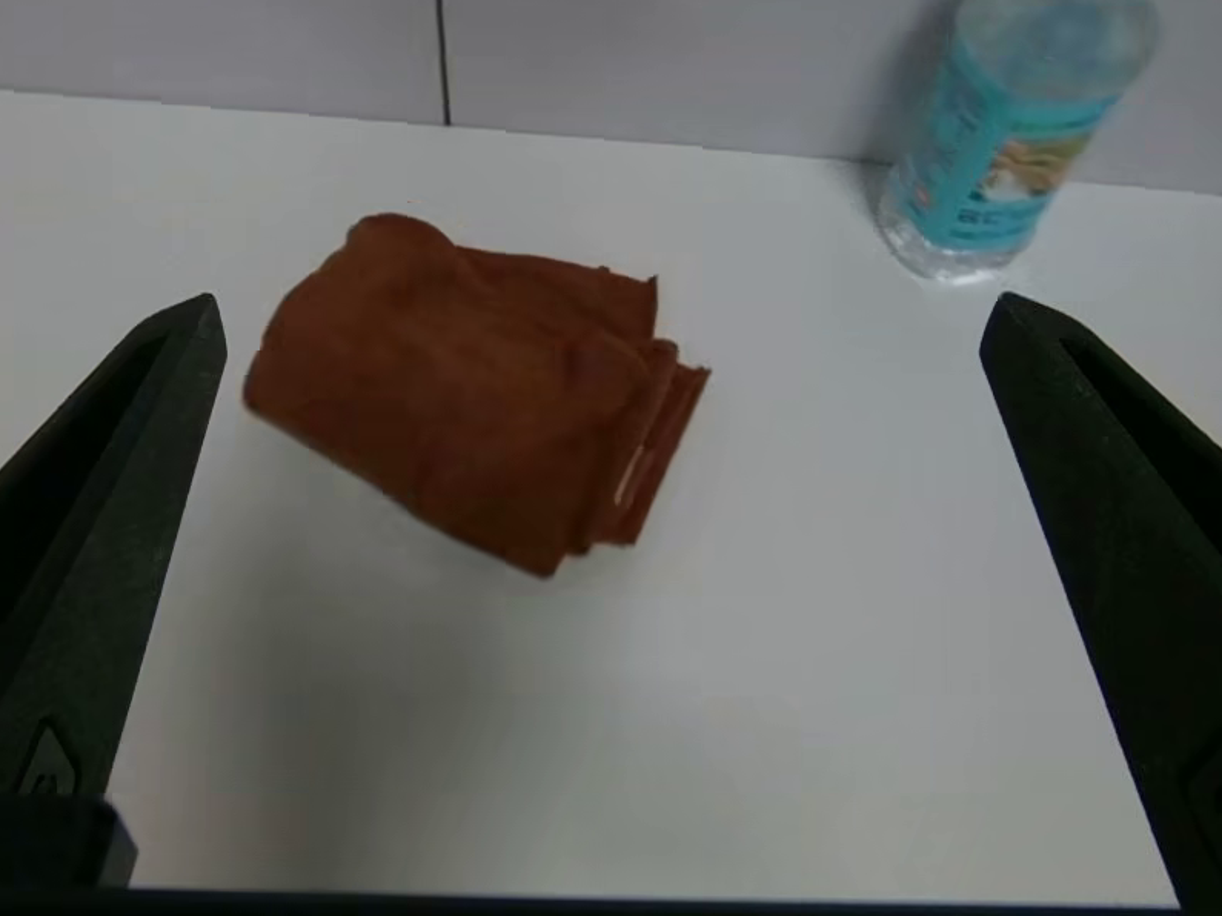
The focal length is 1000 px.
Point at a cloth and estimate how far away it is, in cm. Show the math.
Pixel: (468, 368)
Edges: (289, 294), (669, 459)
Apparent span = √((669 - 289)² + (459 - 294)²) = 414 px
Physical span ≈ 16.3 cm
Depth = focal length × physical span / apparent span = 1000 × 16.3 / 414 = 39.4 cm
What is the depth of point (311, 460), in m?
0.409
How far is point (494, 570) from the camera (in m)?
0.381
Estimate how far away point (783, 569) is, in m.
0.381
